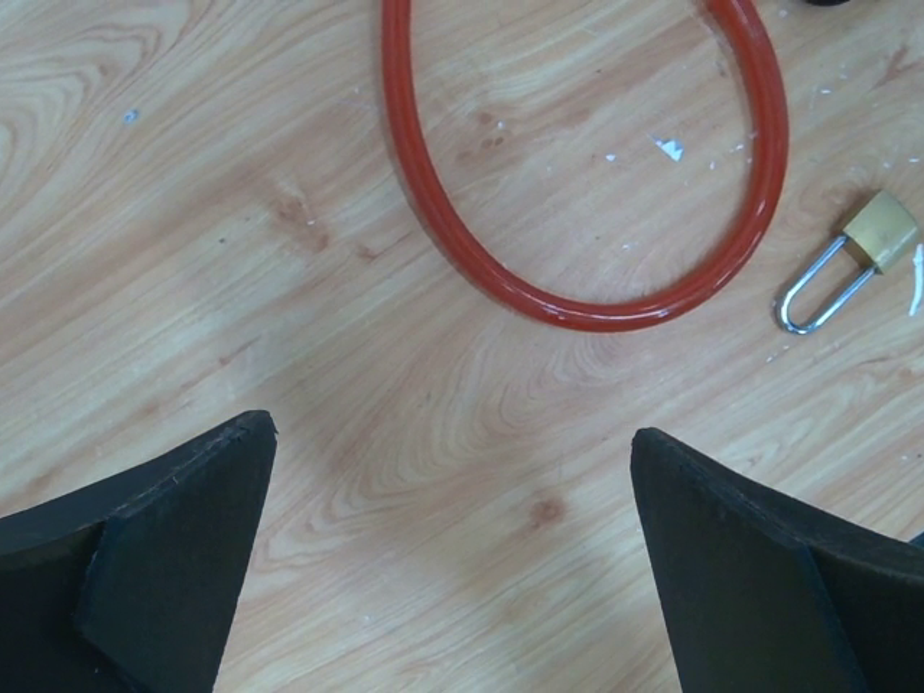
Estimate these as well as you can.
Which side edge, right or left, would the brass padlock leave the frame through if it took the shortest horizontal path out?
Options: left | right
right
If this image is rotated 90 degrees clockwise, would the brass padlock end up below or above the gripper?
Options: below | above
below
